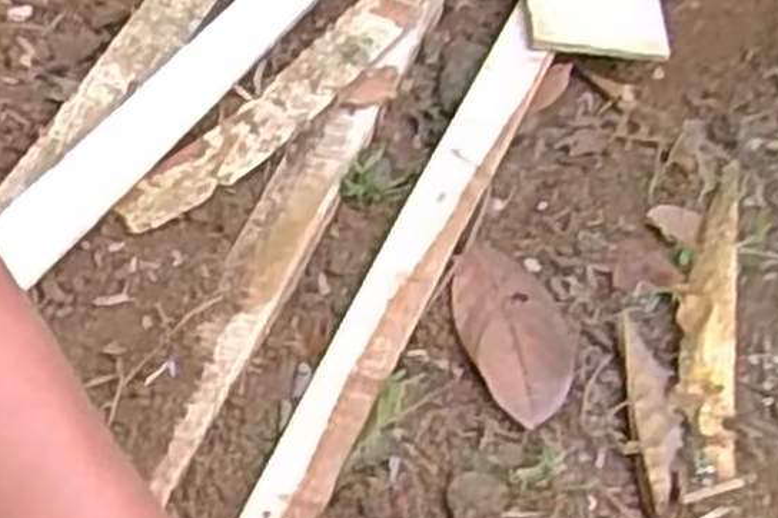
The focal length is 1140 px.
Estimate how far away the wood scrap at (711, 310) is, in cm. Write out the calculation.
Opposite edges: (723, 169), (719, 492)
Real size: about 18.4 cm
Size in the image = sqrt((723 - 719)^2 + (492 - 169)^2) = 323 px
Distance = focal length * real size / size in the image = 1140 * 18.4 / 323 = 64.9 cm
